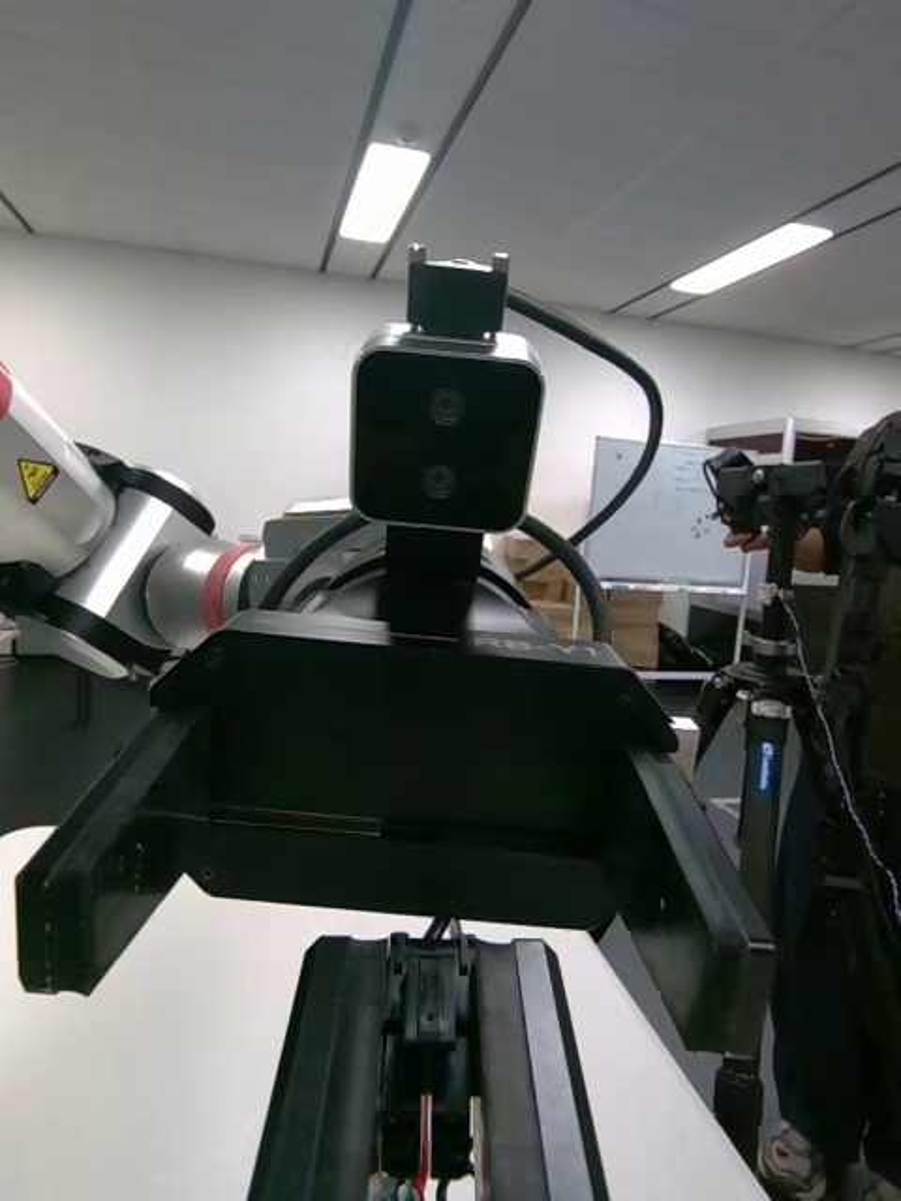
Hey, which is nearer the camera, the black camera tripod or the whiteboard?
the black camera tripod
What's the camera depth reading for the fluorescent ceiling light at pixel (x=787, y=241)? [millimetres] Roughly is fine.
4077 millimetres
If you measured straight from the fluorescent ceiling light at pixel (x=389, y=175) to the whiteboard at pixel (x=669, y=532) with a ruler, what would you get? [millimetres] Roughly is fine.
2595 millimetres
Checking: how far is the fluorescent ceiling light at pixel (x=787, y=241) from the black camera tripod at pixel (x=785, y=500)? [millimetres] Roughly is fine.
3999 millimetres
